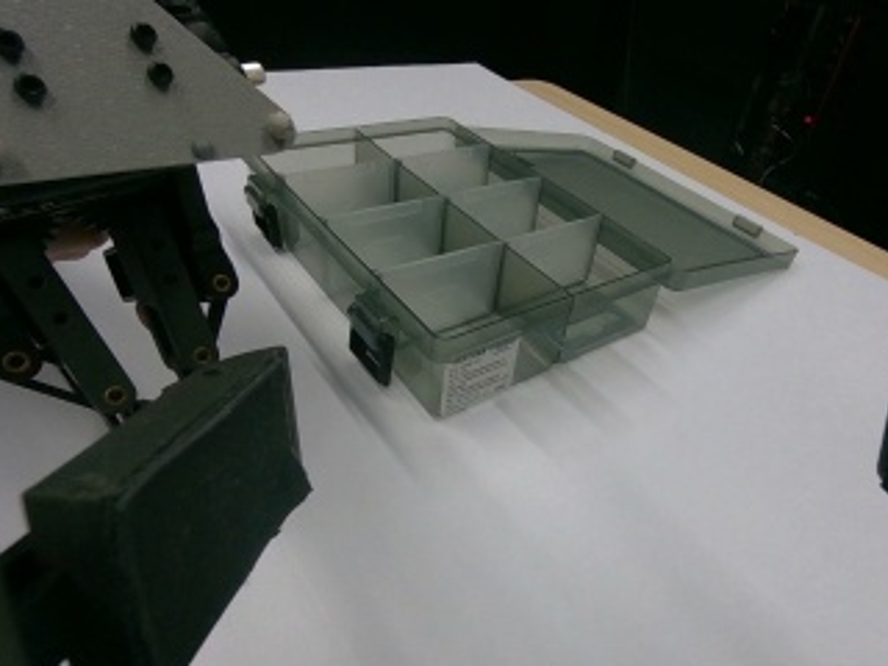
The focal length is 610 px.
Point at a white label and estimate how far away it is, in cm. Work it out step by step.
Pixel: (478, 376)
Opposite edges: (441, 392), (515, 359)
Apparent span = sqrt((515 - 441)**2 + (392 - 359)**2) = 81 px
Physical span ~ 3.3 cm
Distance from the camera = focal length * physical span / apparent span = 610 * 3.3 / 81 = 24.9 cm
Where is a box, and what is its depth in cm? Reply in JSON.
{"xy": [492, 242], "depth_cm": 26.7}
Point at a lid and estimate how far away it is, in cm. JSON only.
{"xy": [720, 248], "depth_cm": 38.3}
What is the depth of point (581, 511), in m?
0.213
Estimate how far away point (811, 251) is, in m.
0.406
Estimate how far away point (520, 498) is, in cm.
21.4
